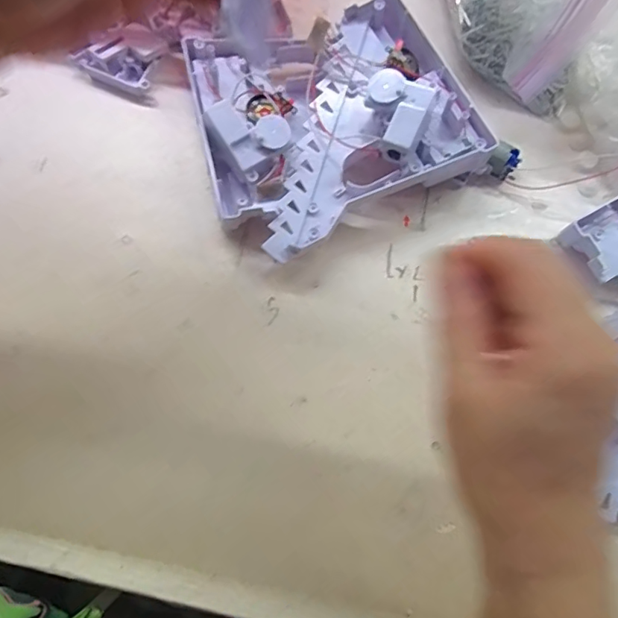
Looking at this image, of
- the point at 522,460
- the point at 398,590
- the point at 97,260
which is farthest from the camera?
the point at 97,260

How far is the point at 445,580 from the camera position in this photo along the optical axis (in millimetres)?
270

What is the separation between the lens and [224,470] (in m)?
0.286

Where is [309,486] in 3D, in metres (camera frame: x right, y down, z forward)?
(0.000, 0.108, 0.284)

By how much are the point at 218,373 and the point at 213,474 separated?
0.204 feet

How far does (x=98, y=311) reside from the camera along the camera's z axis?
31.8 centimetres

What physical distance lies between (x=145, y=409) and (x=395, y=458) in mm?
157

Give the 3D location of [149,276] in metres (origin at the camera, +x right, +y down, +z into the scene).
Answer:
(-0.108, -0.021, 0.328)

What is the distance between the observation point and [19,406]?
0.967 ft

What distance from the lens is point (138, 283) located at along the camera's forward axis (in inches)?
12.82

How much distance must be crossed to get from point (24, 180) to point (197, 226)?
5.02 inches

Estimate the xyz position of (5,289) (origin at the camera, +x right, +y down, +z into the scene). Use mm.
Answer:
(-203, -12, 321)

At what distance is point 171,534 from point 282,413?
0.319 feet

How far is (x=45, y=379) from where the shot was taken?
0.301 m

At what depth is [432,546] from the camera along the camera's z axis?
277 mm

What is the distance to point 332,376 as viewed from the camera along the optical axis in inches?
12.16

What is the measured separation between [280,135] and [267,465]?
20.8 centimetres

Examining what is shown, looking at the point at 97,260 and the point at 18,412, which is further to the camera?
the point at 97,260

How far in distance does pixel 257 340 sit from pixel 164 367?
62 millimetres

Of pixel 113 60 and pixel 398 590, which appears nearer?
pixel 398 590

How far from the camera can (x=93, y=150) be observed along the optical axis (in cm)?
34.9

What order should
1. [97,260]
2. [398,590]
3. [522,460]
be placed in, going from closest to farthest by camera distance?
1. [522,460]
2. [398,590]
3. [97,260]

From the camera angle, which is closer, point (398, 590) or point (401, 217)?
point (398, 590)
